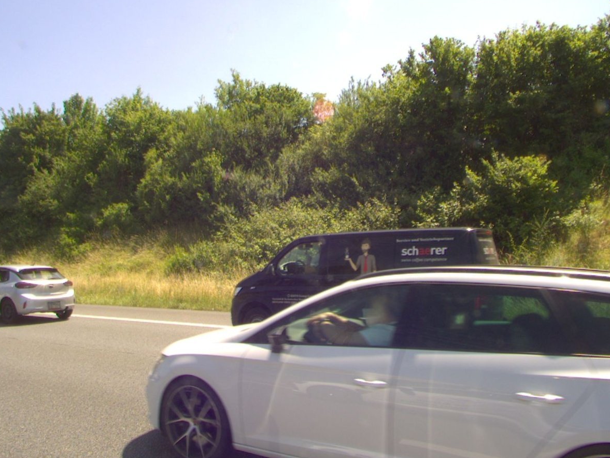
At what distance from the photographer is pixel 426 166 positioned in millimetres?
23222

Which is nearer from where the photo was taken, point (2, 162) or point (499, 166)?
point (499, 166)

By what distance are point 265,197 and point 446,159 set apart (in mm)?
8687

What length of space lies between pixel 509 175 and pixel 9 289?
15.9 m

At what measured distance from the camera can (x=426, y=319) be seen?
9.79ft

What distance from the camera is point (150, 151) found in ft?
111

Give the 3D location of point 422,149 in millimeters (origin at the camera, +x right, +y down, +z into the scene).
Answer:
(5274, -3443, 23567)

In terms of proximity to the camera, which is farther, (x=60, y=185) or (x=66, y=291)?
(x=60, y=185)

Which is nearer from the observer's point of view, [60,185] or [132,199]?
[132,199]

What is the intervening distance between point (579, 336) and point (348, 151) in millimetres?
24476

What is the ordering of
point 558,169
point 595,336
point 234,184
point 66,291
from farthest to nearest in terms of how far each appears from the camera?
1. point 234,184
2. point 558,169
3. point 66,291
4. point 595,336

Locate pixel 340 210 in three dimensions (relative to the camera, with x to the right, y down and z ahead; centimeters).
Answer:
(151, -74, 2241)

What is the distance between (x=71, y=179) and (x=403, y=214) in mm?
25833

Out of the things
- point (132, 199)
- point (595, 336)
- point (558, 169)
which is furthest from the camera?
point (132, 199)

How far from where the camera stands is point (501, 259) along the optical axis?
26.3ft

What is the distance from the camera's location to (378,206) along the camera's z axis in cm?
2087

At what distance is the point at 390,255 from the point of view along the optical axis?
7865 millimetres

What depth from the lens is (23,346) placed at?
28.9 ft

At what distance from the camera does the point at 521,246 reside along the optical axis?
57.0 feet

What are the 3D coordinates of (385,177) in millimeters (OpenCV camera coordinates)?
(3599, -2212, 23313)

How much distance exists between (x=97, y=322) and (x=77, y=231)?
19.6 meters

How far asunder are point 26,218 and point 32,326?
80.8ft

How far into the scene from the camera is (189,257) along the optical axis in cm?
2257
